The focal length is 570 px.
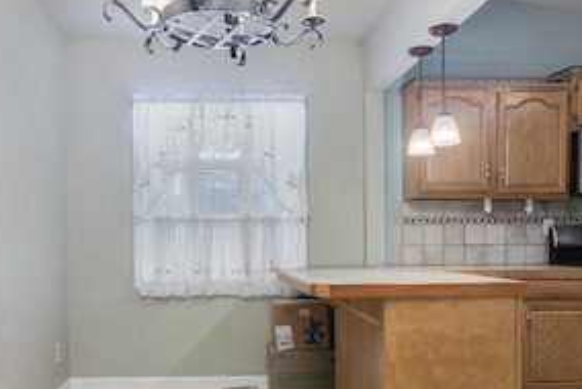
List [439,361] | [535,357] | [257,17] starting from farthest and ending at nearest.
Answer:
[535,357] → [439,361] → [257,17]

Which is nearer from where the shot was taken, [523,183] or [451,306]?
[451,306]

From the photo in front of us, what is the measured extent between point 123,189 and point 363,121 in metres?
1.82

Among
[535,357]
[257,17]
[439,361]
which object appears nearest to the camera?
[257,17]

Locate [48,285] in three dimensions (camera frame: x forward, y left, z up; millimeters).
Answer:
(3395, 1539, -577)

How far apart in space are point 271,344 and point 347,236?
0.99m

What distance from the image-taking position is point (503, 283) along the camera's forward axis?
2485mm

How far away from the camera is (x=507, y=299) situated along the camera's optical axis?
2559 millimetres

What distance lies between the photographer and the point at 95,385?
384 centimetres

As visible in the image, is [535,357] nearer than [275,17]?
No

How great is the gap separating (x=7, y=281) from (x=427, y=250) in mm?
2892

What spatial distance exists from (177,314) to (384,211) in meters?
1.69

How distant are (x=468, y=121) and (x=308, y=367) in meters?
2.00

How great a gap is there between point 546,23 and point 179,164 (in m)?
2.89

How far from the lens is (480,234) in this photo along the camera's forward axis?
4.34 metres

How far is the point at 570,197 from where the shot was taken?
4.30 meters

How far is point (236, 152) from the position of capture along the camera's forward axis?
13.4ft

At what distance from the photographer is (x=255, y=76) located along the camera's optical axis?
4198 millimetres

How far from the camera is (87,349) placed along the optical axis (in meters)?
3.87

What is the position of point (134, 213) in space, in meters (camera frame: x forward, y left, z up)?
(3.97, 1.13, -0.15)

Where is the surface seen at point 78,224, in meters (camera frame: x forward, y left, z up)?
(3.95, 1.54, -0.22)

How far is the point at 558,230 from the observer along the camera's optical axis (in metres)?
4.31

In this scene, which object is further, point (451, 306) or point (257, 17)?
point (451, 306)
